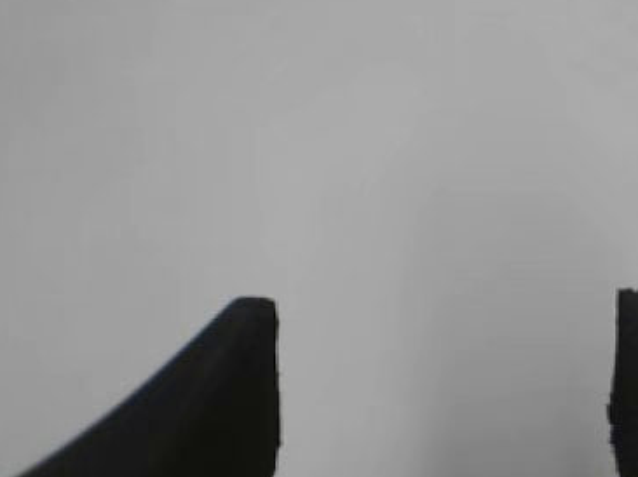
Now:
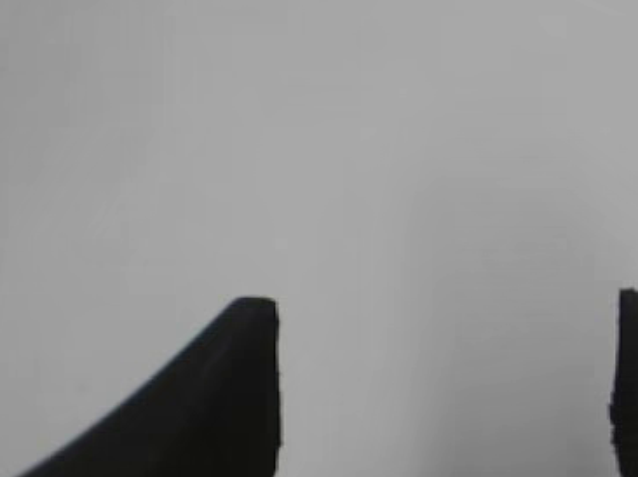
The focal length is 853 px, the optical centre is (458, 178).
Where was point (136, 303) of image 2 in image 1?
[134, 304]
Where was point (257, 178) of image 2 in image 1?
[254, 179]
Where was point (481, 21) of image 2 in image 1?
[478, 23]
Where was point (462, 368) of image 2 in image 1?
[460, 368]
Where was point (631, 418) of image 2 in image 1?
on the gripper
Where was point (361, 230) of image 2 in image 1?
[359, 231]
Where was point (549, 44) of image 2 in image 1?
[546, 45]
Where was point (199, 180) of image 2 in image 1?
[197, 181]
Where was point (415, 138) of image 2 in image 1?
[413, 139]
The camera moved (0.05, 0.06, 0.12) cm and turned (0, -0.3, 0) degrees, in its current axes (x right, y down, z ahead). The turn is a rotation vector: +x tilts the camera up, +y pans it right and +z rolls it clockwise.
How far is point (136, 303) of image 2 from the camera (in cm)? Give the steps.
Same point in image 1: (134, 304)
Lens distortion: small
Without the rotation = (134, 304) rotated by (0, 0.3, 0) degrees = (139, 304)
Disparity in x = 139 - 136 = 3 px, too small to triangulate
Estimated depth ≈ 38.2 cm
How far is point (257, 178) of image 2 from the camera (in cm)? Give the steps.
Same point in image 1: (254, 179)
Lens distortion: small
Without the rotation = (254, 179) rotated by (0, 0.3, 0) degrees = (259, 179)
Disparity in x = 259 - 257 = 2 px, too small to triangulate
Estimated depth ≈ 42.4 cm
